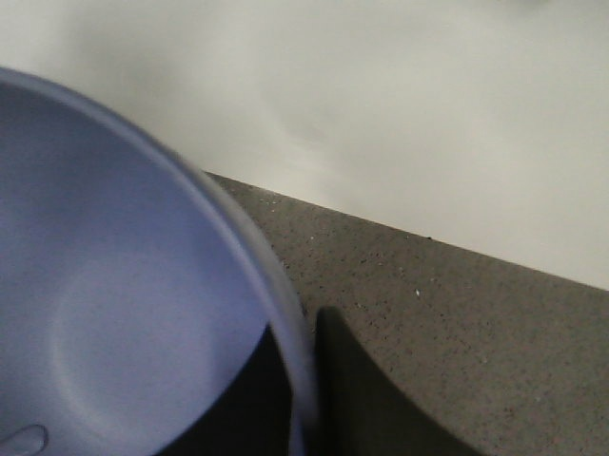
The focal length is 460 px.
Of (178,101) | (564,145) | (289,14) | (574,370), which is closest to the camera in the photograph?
(289,14)

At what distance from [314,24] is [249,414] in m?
0.27

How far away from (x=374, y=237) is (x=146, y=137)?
12.74 inches

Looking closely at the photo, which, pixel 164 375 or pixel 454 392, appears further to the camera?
pixel 454 392

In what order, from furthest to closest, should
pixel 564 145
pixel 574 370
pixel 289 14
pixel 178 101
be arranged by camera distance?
pixel 574 370, pixel 178 101, pixel 564 145, pixel 289 14

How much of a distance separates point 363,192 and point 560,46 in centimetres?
19.5

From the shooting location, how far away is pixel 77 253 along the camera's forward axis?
0.500 feet

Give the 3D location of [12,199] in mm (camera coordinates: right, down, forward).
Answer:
(-90, -6, 144)

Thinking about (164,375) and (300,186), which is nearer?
(164,375)

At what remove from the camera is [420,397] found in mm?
375

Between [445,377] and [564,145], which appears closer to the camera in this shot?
[564,145]

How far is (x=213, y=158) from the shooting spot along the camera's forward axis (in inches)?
16.75

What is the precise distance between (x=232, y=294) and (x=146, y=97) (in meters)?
0.29

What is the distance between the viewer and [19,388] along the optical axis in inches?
5.97

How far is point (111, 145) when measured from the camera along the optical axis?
0.13m

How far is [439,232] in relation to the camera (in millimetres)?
450

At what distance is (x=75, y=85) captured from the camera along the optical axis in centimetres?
38.4

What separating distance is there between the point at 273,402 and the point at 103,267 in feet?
0.33

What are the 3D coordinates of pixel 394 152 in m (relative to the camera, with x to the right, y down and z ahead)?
(0.071, -0.054, 0.383)

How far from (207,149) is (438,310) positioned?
250mm

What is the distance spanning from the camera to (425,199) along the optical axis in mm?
428

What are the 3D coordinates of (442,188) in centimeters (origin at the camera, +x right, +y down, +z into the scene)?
(11.9, -2.6, 41.2)

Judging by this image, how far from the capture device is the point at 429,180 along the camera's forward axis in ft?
1.33
